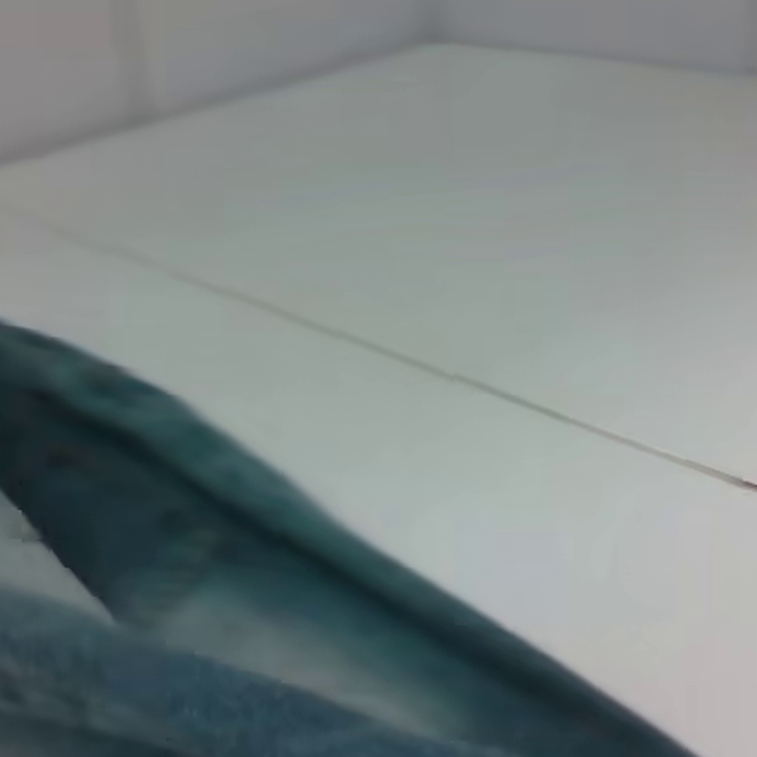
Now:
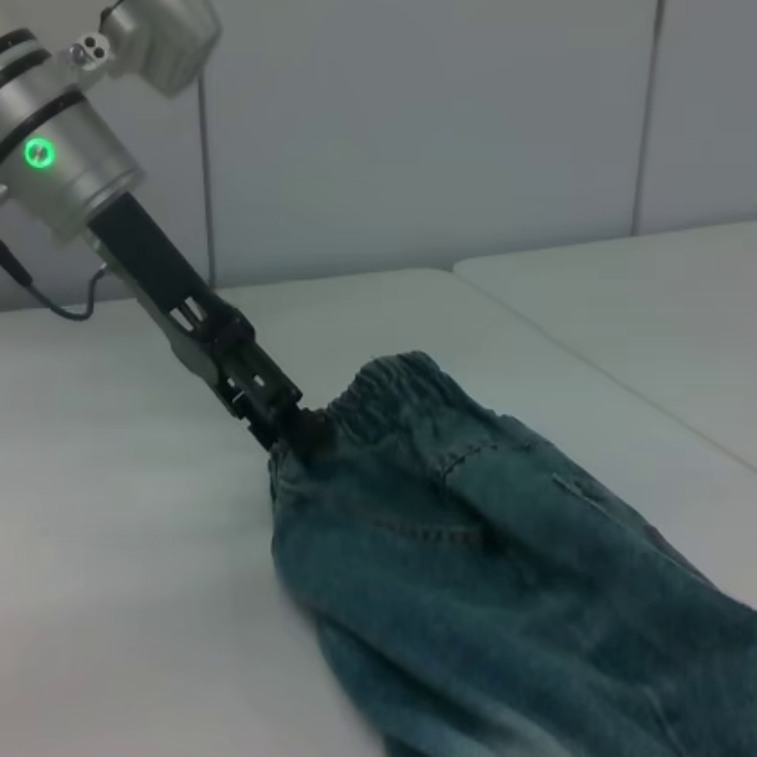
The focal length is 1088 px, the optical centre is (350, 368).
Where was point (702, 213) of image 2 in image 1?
[199, 102]
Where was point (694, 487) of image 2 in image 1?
[204, 336]
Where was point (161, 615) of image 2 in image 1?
out of view
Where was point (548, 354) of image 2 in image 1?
[62, 253]
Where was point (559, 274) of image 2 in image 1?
[69, 180]
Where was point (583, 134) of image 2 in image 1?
[59, 37]
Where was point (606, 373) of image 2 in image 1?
[119, 259]
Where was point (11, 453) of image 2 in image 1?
out of view
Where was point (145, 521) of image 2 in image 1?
out of view
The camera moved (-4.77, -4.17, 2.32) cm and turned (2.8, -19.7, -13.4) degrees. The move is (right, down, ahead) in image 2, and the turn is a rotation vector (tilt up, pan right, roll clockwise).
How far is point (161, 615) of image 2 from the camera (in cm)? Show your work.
Match in image 1: out of view, so can't triangulate
Depth by eye ~ 44.4 cm
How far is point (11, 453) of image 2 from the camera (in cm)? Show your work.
Match in image 1: out of view, so can't triangulate
Depth by eye ~ 57.9 cm
